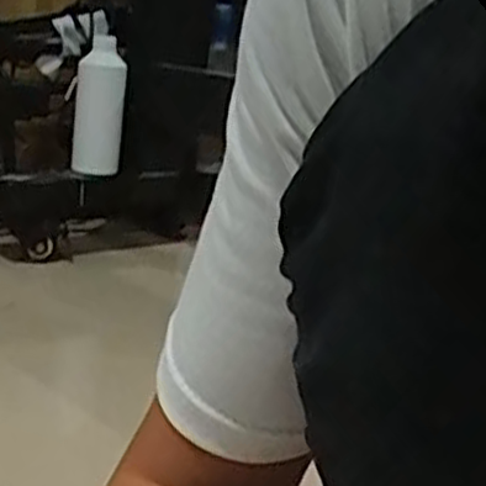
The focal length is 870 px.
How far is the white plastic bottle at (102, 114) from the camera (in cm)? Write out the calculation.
Edge pixels: (105, 34), (92, 176)
Physical span: about 25.4 cm
Span in pixels = sqrt((105 - 92)^2 + (176 - 34)^2) = 143 px
Distance from the camera = focal length * physical span / span in pixels = 870 * 25.4 / 143 = 154.5 cm
